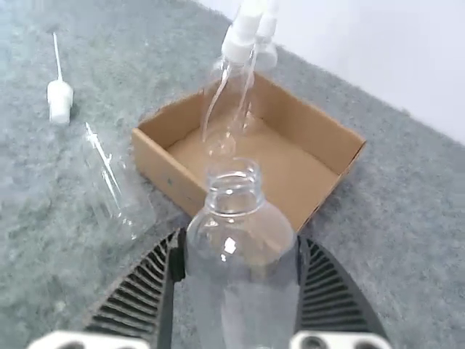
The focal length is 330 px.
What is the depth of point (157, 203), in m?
0.290
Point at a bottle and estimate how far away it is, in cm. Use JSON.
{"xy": [241, 245], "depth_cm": 11.8}
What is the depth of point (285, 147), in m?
0.359
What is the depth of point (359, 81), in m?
0.451
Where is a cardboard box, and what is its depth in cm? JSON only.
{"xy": [304, 152], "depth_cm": 35.9}
